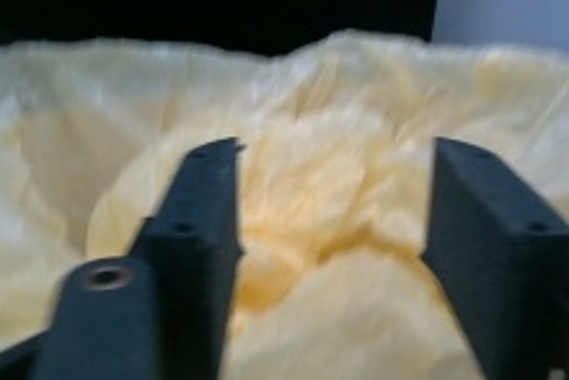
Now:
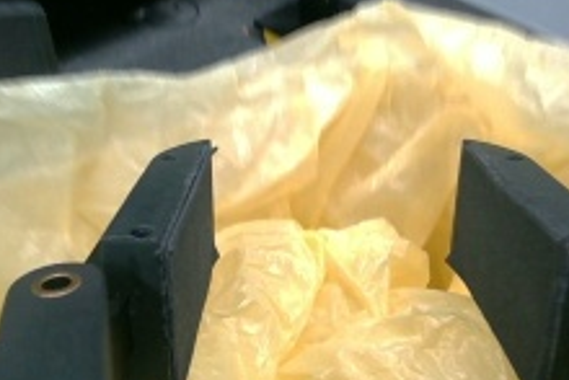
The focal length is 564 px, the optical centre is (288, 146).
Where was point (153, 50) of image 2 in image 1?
hidden
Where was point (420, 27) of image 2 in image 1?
[361, 49]
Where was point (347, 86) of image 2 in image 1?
[318, 75]
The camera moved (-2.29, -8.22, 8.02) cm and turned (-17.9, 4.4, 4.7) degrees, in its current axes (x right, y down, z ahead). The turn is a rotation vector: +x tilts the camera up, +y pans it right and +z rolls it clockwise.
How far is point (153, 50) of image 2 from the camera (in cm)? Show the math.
Match in image 1: hidden, so can't triangulate
Depth ≈ 154.9 cm
